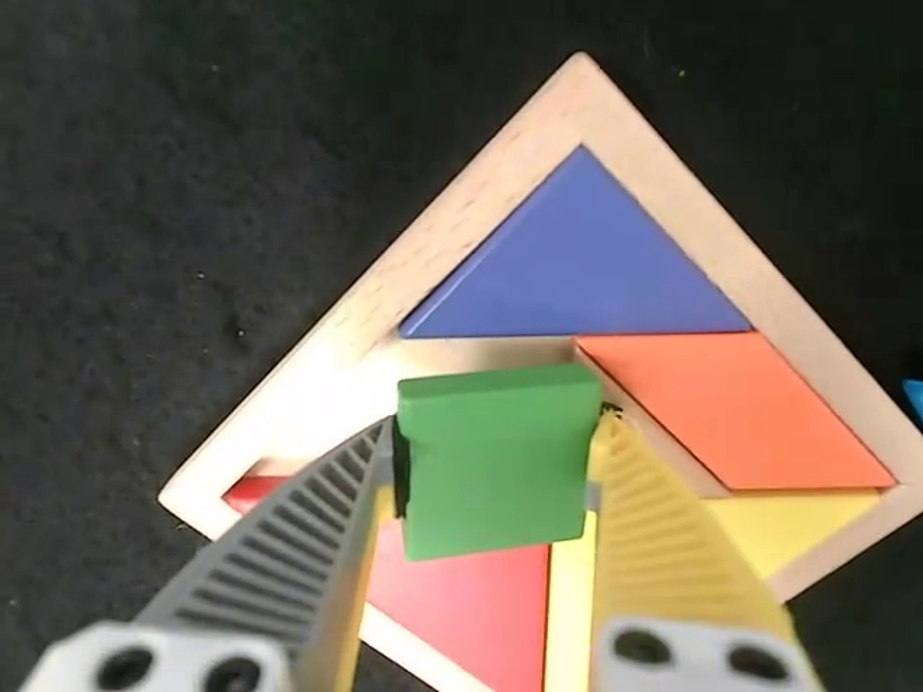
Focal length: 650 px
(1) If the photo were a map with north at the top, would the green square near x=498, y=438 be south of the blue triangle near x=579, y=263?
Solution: yes
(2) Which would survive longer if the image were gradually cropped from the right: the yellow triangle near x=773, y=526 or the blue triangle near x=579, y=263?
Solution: the blue triangle
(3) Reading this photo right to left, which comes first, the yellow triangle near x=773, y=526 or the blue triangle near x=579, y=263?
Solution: the yellow triangle
